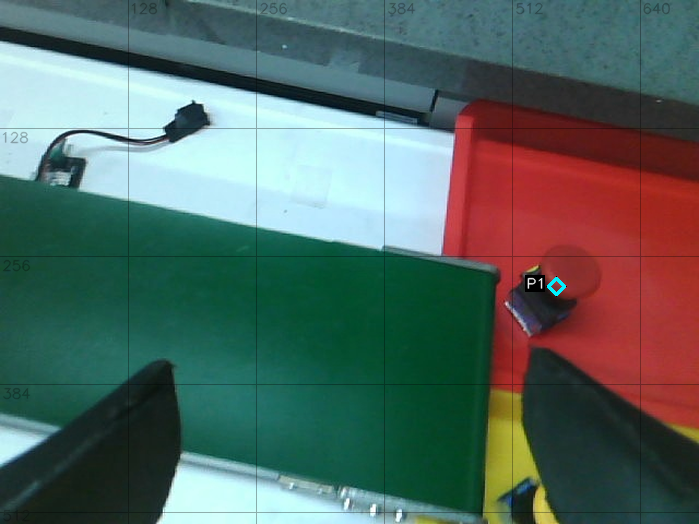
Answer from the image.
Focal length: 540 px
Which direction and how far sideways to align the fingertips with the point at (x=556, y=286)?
12.8 cm right.
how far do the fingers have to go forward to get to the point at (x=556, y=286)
21.5 cm.
